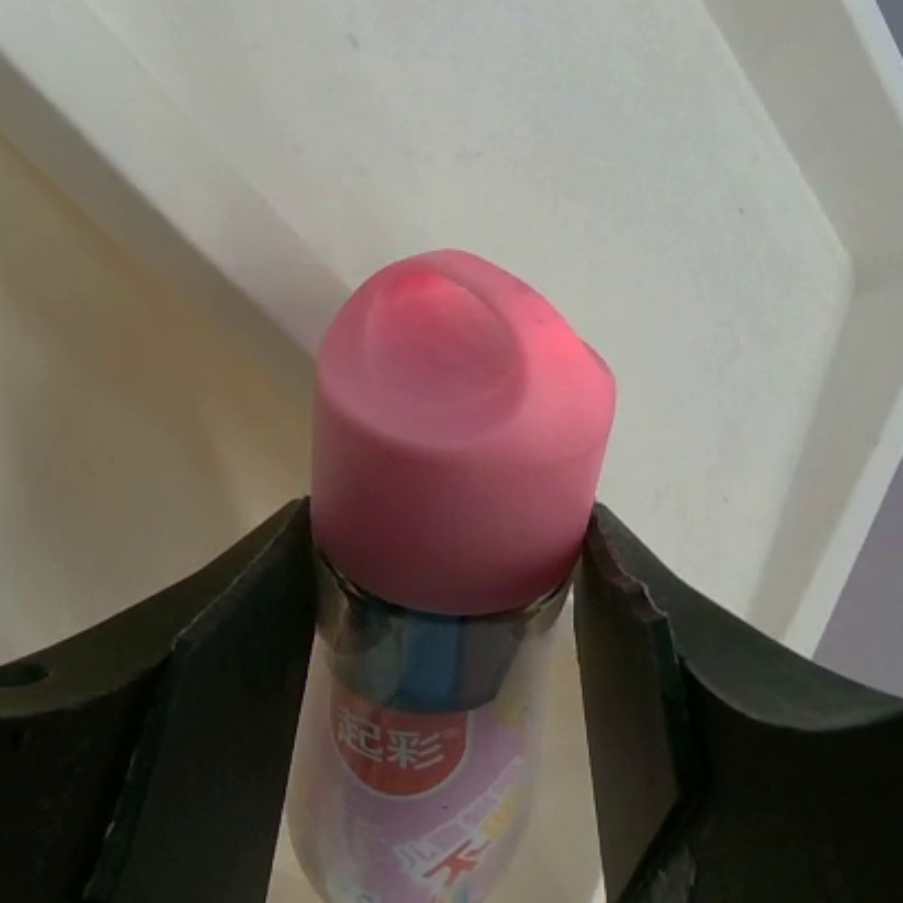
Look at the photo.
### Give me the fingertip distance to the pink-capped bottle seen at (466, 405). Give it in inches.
1.6 in.

